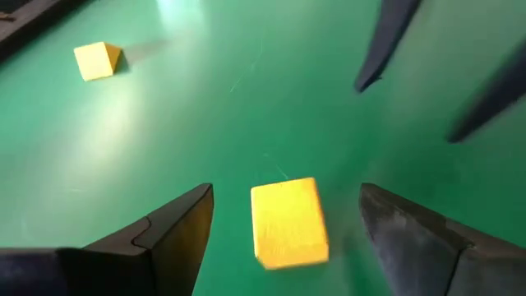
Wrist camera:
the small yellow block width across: 2.8cm
